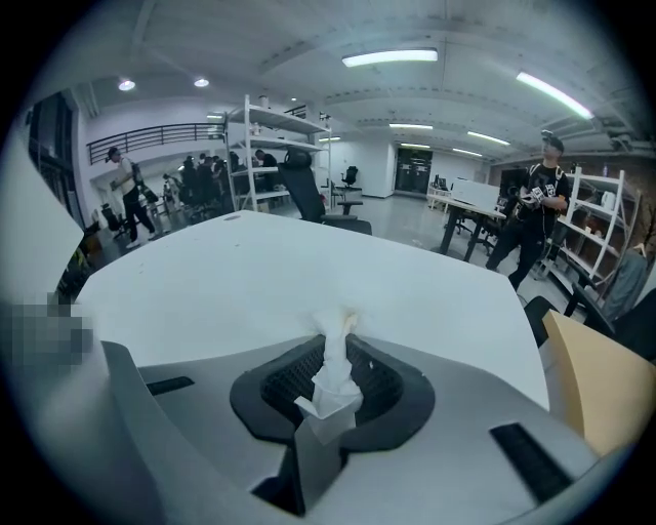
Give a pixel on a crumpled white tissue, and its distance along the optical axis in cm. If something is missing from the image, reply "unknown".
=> x=335, y=382, 6.9 centimetres
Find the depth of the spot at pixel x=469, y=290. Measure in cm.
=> 16.1 centimetres
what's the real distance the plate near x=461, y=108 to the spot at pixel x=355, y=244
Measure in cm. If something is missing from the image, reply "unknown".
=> unknown
